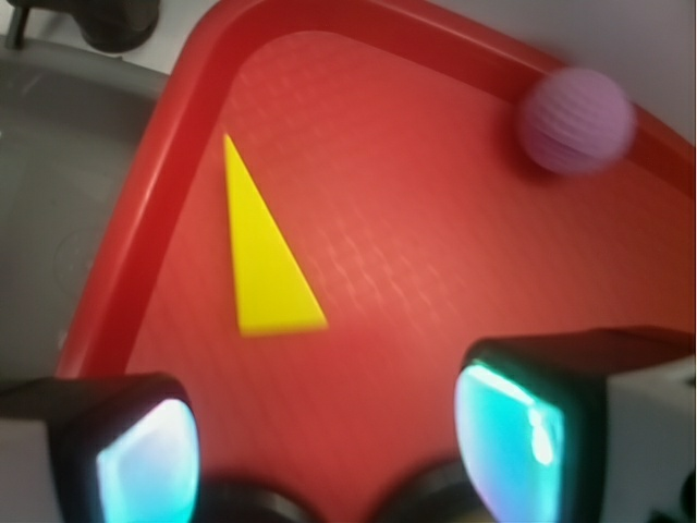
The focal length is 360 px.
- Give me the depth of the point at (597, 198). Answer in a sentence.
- Measured from the camera, the point at (597, 198) is 15.4 cm away.
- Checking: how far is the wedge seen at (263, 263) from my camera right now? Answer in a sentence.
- From the lens, the wedge seen at (263, 263) is about 10.5 cm away.
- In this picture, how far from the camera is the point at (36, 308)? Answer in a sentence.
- From where the picture was taken, the point at (36, 308) is about 13.2 cm away.
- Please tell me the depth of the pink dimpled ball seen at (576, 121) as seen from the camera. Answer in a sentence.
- The depth of the pink dimpled ball seen at (576, 121) is 12.2 cm.
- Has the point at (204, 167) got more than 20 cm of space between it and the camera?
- no
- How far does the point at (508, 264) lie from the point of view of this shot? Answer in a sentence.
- Measured from the camera, the point at (508, 264) is 14.6 cm away.
